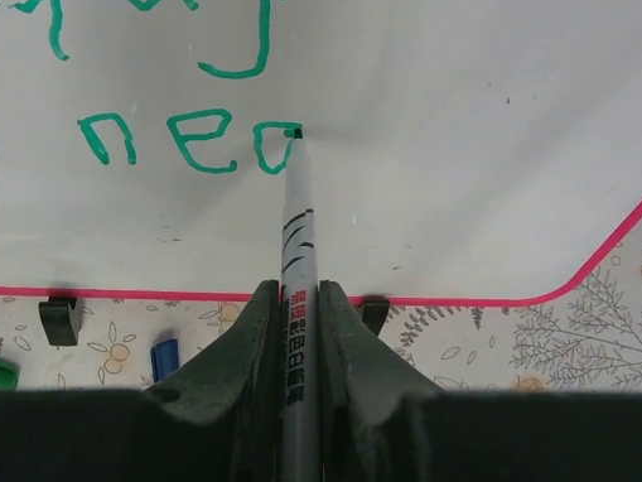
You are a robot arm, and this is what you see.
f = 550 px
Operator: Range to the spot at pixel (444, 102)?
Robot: 181 mm.
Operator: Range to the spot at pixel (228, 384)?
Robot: 81 mm.
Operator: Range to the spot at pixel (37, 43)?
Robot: 153 mm.
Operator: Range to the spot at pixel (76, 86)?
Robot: 166 mm.
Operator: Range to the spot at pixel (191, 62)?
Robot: 162 mm.
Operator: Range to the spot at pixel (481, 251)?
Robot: 249 mm.
